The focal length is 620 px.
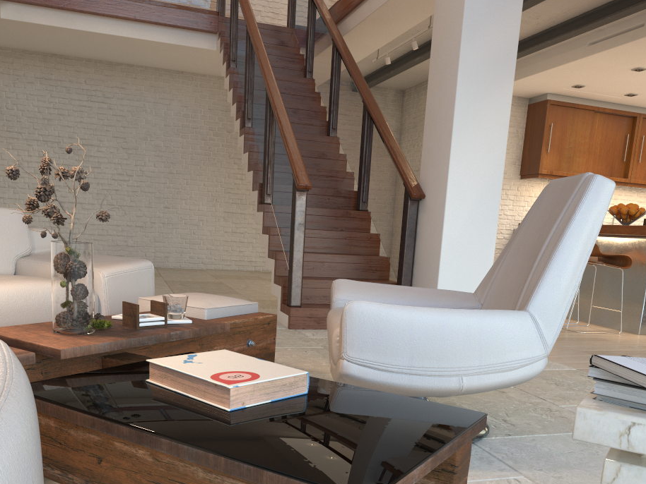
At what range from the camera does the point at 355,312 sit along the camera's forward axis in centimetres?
190

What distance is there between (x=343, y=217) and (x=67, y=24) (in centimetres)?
445

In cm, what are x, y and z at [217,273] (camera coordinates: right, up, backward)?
(-155, -47, -912)

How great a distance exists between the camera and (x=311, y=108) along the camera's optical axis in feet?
23.3

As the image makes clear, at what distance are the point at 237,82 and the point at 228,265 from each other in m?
3.53

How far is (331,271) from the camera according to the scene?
5.13 metres

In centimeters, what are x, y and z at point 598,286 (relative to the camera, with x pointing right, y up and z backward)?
(260, -42, -581)

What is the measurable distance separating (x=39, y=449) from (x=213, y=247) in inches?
358

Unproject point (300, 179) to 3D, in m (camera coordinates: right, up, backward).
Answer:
(-0.16, 0.43, -4.51)

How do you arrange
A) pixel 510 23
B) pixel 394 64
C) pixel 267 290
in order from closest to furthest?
pixel 510 23
pixel 267 290
pixel 394 64

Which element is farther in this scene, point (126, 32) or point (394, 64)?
point (394, 64)

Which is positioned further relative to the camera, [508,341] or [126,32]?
[126,32]

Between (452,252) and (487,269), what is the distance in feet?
1.06

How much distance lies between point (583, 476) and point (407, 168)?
337 centimetres

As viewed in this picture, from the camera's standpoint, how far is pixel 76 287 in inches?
72.1

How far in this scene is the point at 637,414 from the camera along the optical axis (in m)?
0.91

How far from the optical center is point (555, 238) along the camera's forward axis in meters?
2.19

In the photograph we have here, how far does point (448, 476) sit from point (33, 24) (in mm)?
7965

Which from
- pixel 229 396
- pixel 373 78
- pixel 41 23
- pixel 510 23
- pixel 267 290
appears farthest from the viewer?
pixel 373 78

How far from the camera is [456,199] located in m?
4.50

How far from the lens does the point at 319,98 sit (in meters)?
7.39

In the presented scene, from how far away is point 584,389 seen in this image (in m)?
3.15

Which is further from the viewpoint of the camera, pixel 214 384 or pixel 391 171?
pixel 391 171
